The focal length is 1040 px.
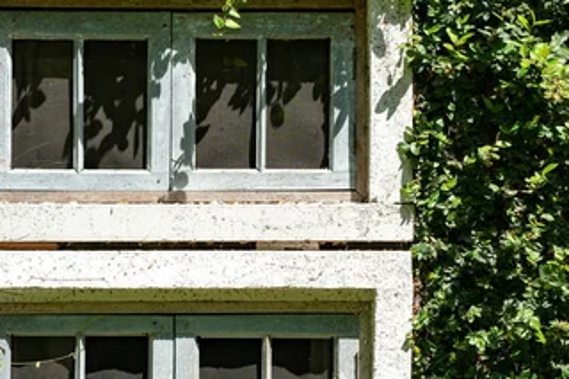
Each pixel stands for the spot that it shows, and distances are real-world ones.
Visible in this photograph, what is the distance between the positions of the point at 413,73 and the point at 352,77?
0.24 metres

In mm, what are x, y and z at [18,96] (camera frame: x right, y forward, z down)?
(-996, 3946, -346)

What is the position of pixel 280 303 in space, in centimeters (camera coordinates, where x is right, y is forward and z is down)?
(-2, 387, 43)

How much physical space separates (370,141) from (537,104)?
623mm

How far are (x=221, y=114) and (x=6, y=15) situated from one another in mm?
879

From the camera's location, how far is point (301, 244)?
3823 millimetres

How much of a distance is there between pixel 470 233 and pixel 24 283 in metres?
1.63

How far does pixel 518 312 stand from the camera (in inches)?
146

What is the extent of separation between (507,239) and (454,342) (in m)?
0.43

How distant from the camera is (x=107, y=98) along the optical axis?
3934 mm

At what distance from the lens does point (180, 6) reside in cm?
393

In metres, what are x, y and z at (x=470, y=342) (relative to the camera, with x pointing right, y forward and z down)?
(0.67, 3.70, 0.55)

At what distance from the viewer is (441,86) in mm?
3794

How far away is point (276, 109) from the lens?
3946 mm

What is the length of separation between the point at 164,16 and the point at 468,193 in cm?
131

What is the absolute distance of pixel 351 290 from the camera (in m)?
3.80

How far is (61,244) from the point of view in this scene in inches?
150

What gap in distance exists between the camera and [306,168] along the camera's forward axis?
3.94 meters
